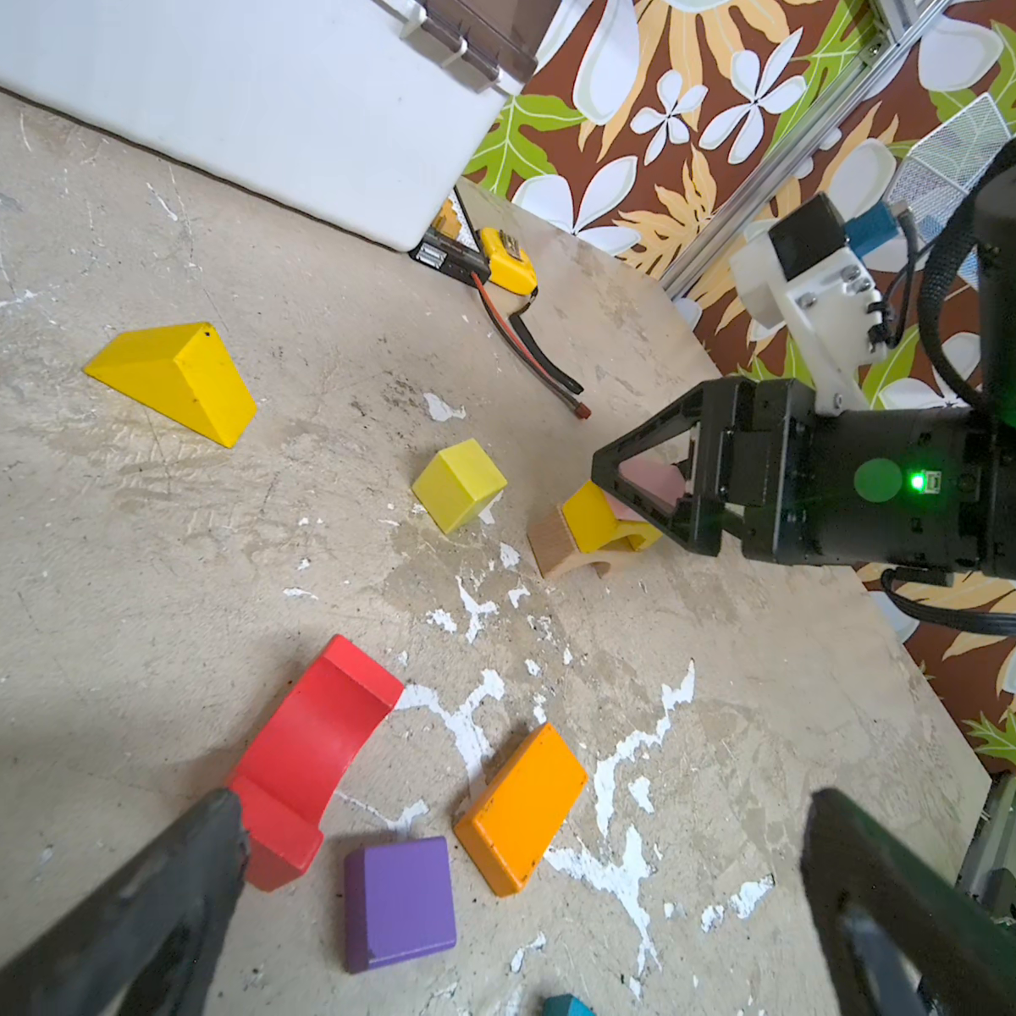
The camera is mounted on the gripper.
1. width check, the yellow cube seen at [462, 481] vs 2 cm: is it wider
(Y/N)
Y
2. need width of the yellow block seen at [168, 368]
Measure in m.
The yellow block seen at [168, 368]: about 0.038 m.
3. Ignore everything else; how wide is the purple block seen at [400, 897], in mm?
Something like 32 mm.
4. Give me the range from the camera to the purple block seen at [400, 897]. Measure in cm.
Around 17.5 cm.
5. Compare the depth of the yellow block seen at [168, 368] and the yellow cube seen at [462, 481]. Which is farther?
I think the yellow cube.
